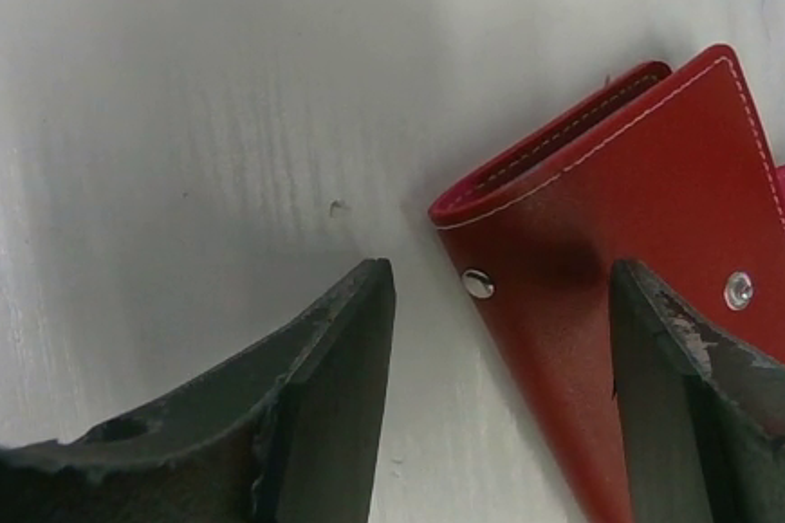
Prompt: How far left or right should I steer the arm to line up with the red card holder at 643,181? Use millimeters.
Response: 30 to the right

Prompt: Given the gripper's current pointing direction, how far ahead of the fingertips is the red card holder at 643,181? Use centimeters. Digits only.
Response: 2

